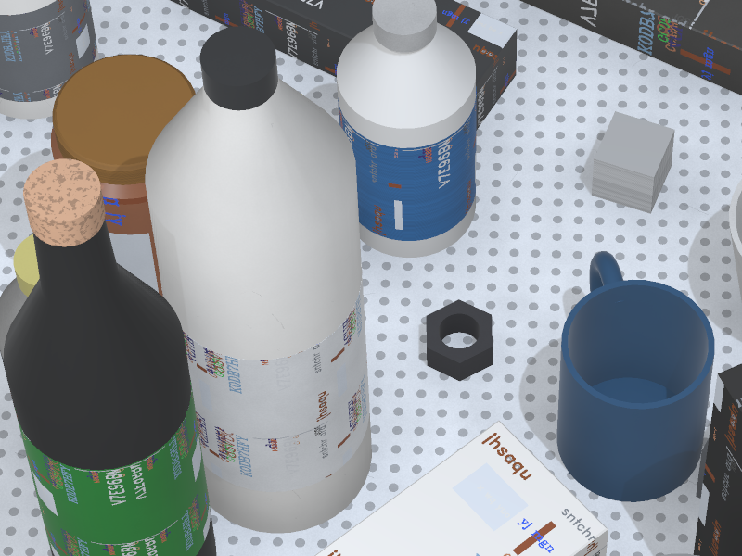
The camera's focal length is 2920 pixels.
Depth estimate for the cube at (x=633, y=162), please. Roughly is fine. 1.5 meters
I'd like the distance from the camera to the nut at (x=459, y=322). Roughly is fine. 1.4 meters
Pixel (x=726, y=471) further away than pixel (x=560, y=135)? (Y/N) N
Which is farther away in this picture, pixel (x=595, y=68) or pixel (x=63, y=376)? Pixel (x=595, y=68)
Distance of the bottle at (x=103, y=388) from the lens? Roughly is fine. 1.2 meters
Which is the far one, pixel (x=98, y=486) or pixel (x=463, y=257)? Pixel (x=463, y=257)
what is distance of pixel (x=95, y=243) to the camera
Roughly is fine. 1.1 meters
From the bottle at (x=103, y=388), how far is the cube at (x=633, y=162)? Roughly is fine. 0.4 meters
